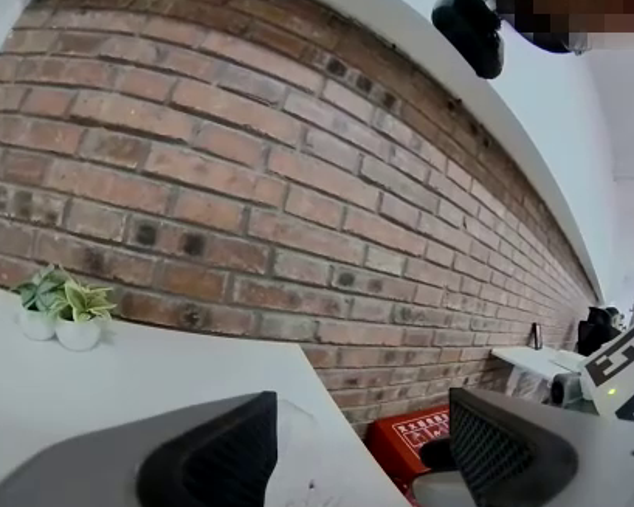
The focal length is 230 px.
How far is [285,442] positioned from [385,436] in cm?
44.5

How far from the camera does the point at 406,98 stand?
485 mm

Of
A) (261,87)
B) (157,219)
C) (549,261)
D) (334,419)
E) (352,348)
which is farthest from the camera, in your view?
(549,261)

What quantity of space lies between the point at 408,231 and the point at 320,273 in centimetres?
23.7

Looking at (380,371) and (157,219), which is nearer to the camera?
(157,219)

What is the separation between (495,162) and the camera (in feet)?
2.035

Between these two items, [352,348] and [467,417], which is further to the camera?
[352,348]

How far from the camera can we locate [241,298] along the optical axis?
41.1 cm

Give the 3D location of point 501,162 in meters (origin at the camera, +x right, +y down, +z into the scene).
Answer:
(0.619, -0.340, 0.634)

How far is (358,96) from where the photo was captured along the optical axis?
44.8 centimetres

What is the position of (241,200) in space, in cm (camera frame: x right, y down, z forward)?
(-12.9, -8.9, 39.9)

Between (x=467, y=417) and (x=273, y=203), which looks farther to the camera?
(x=273, y=203)

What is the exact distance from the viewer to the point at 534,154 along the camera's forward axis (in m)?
0.511

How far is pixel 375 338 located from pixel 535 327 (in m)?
1.075

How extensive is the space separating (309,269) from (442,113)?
1.761 ft

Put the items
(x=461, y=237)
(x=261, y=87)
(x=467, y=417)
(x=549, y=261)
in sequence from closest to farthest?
1. (x=467, y=417)
2. (x=261, y=87)
3. (x=461, y=237)
4. (x=549, y=261)

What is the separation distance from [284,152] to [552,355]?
4.871 feet

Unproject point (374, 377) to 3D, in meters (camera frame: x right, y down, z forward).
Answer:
(0.138, 0.317, 0.531)

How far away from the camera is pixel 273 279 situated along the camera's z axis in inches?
16.87

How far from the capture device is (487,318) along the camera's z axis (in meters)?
0.691

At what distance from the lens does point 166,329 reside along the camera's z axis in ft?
1.204

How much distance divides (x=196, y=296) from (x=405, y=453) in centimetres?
57.6

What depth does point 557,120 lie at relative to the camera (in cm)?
52.6
